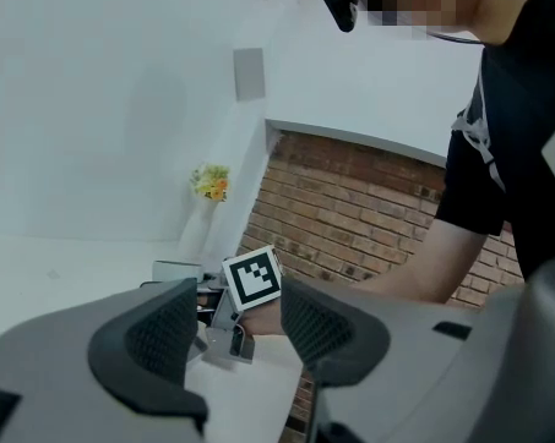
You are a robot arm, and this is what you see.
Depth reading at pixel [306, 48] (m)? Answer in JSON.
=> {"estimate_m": 0.685}
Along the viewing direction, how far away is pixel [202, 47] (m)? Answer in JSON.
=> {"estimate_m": 0.436}
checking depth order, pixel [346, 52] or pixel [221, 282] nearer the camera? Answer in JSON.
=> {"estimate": "pixel [221, 282]"}
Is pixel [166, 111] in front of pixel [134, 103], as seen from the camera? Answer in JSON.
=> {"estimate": false}
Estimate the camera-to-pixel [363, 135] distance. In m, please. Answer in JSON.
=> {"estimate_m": 0.644}
